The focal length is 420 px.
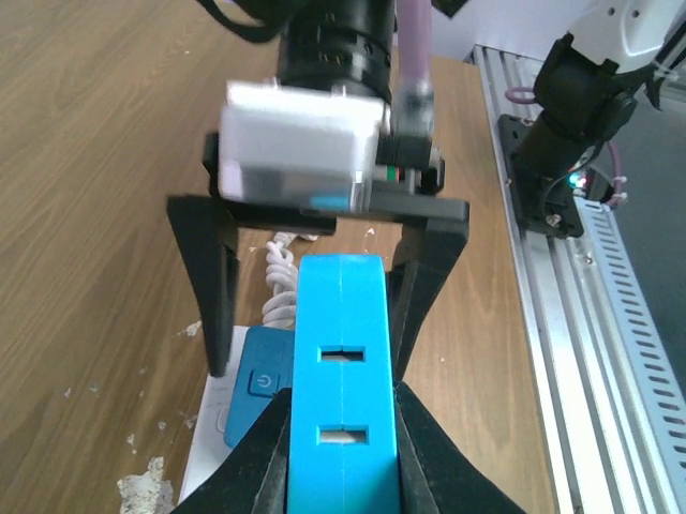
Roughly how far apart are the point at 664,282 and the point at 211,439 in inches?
17.58

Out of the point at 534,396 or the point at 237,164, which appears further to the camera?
the point at 534,396

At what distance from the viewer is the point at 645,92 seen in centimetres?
68.0

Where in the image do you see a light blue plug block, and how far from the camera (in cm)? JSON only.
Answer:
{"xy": [343, 363], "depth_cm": 7.7}

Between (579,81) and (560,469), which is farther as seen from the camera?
(579,81)

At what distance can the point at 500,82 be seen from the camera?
0.619 metres

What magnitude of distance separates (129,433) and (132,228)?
16.4 centimetres

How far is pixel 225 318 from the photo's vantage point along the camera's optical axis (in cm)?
17.7

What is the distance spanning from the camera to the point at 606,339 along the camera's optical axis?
0.362 meters

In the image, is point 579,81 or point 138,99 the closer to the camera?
point 579,81

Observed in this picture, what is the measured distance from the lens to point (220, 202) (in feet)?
0.544

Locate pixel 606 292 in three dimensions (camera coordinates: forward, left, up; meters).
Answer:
(0.395, -0.251, -0.030)

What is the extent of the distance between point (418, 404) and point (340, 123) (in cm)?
6.9

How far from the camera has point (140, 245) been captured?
0.332 m

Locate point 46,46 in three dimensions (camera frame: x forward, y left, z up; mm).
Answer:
(470, 333, 243)

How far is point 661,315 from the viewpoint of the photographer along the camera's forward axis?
39.2 centimetres

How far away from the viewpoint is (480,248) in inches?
15.86

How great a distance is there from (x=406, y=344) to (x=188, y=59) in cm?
48.2
